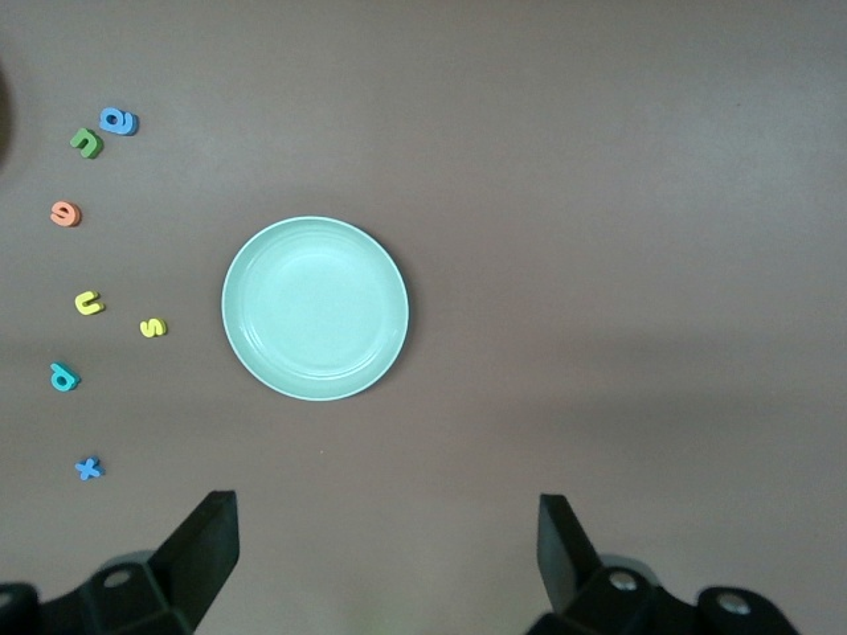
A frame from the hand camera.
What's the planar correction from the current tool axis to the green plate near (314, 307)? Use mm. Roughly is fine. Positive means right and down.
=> [-109, -26]
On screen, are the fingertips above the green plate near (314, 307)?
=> no
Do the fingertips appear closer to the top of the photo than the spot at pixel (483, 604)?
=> yes
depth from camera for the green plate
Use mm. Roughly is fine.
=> 565
